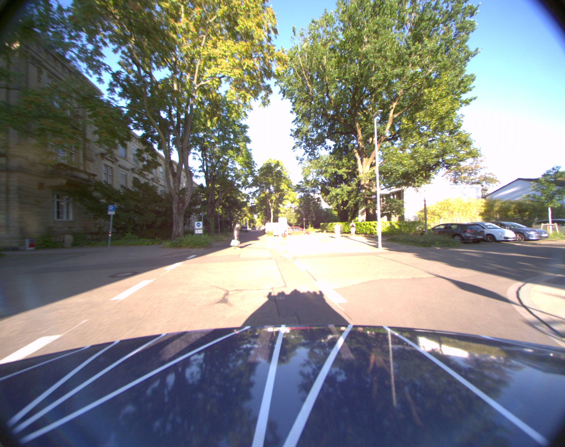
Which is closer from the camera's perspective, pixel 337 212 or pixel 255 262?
pixel 255 262

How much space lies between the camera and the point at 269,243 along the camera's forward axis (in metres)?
21.2

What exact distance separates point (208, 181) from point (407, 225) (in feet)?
79.2

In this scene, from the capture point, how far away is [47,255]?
12.9 meters

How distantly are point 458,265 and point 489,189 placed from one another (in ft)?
178

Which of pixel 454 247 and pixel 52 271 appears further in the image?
pixel 454 247

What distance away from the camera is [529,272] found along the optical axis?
6.63m

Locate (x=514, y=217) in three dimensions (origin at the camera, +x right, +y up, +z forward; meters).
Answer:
(25.12, 0.85, 21.62)

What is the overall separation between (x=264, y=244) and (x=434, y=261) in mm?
13868

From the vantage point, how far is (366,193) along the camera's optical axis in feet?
72.3

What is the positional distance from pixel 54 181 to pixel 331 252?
912 inches

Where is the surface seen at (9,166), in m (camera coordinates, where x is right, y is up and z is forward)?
(-20.02, 4.31, 14.48)

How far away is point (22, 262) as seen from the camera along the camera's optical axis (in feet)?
35.5

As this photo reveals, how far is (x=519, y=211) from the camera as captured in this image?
71.8 ft

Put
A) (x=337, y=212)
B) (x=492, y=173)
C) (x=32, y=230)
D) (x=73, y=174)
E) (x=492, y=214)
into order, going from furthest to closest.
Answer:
(x=492, y=173), (x=337, y=212), (x=492, y=214), (x=73, y=174), (x=32, y=230)

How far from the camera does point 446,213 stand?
2040cm

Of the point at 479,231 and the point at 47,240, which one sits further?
the point at 47,240

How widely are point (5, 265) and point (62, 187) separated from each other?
9.79m

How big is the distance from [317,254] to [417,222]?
545 inches

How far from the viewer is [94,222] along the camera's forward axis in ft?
70.1

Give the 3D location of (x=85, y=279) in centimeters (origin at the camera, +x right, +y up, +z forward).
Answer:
(-696, -187, 695)

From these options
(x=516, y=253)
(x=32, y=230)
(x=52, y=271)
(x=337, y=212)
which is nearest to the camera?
(x=52, y=271)

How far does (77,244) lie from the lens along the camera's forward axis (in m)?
16.8
